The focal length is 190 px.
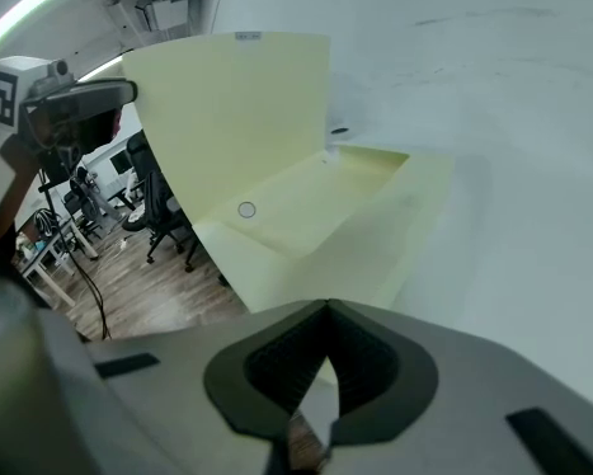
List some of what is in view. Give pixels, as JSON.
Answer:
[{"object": "cover", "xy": [233, 118]}]

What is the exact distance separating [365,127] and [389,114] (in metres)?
0.105

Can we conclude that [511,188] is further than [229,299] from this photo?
No

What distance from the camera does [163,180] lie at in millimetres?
1355

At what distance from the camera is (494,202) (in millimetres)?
188

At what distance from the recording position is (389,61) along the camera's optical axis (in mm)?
395

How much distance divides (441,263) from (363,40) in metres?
0.725

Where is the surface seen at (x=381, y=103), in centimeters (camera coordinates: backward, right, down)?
(-52.0, 28.2, -46.3)

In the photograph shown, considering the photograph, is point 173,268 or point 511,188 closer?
point 511,188

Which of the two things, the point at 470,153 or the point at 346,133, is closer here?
the point at 470,153

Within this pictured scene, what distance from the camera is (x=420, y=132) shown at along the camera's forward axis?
44.3 centimetres

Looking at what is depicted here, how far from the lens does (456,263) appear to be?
0.170m

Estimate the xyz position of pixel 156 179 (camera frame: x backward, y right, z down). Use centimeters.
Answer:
(-135.5, -112.1, -41.4)

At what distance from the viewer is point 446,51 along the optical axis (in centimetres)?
24.3

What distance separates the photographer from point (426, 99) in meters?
0.377

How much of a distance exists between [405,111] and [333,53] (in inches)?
16.37

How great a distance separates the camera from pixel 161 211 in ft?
4.321

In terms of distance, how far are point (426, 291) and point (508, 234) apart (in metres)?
0.138
